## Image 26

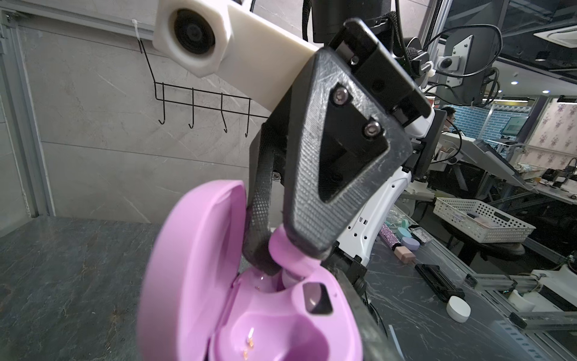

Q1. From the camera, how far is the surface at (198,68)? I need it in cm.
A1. Approximately 11 centimetres

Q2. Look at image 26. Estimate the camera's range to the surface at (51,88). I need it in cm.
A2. Approximately 51 centimetres

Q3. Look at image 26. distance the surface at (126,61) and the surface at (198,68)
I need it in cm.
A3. Approximately 58 centimetres

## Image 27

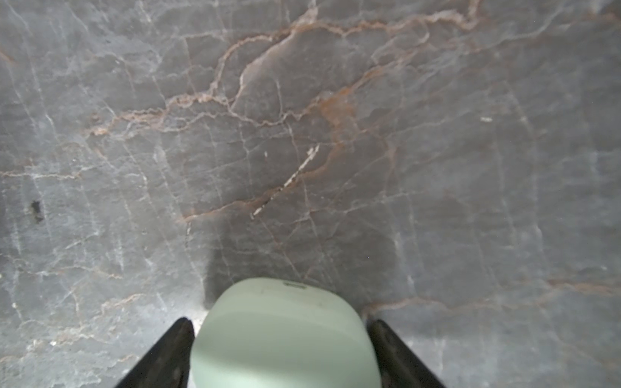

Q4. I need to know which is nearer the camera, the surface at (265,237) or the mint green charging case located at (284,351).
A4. The mint green charging case located at (284,351)

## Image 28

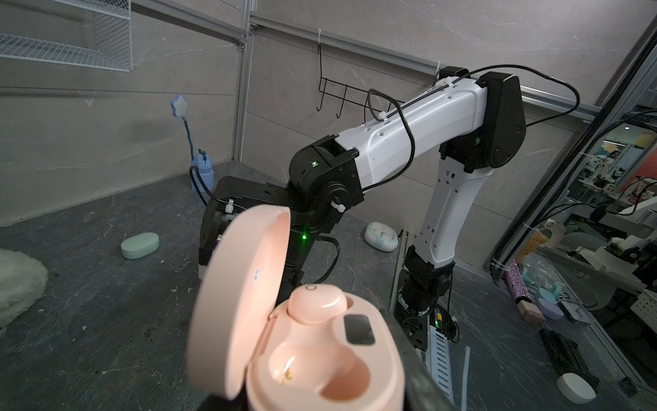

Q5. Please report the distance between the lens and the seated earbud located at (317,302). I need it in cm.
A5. Approximately 8 centimetres

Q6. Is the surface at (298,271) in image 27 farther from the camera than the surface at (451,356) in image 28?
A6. No

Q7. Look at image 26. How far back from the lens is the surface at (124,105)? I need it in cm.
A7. Approximately 54 centimetres

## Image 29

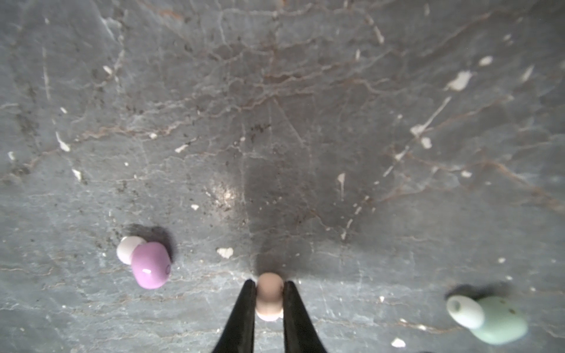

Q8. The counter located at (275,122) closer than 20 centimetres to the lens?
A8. Yes

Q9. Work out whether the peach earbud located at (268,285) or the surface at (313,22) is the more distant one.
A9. The peach earbud located at (268,285)

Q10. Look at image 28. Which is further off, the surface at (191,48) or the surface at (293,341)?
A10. The surface at (191,48)

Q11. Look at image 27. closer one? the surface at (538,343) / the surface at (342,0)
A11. The surface at (342,0)

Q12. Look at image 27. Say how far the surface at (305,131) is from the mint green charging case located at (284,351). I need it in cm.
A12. Approximately 6 centimetres

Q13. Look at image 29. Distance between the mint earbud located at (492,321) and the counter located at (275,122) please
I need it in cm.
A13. Approximately 13 centimetres

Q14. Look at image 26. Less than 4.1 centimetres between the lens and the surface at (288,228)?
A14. No

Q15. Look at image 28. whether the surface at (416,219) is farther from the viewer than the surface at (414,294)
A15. Yes

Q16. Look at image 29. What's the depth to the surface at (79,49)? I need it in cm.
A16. Approximately 7 centimetres

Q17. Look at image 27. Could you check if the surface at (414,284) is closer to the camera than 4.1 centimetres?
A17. No

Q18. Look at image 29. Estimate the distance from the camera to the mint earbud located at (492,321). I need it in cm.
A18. Approximately 9 centimetres

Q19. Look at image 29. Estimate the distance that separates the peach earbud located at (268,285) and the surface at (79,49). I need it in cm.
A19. Approximately 12 centimetres

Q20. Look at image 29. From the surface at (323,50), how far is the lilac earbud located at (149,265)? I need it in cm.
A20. Approximately 11 centimetres

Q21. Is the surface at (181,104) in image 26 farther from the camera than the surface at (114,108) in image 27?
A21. Yes

